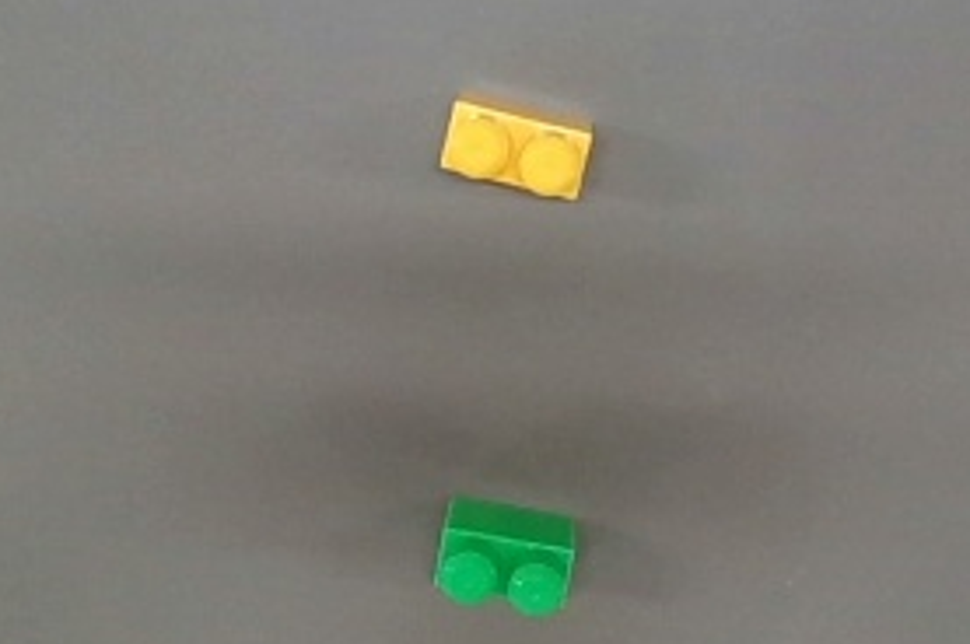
[INFO] real length of the green brick: 62 millimetres
[INFO] required jaw opening for the green brick: 42 millimetres
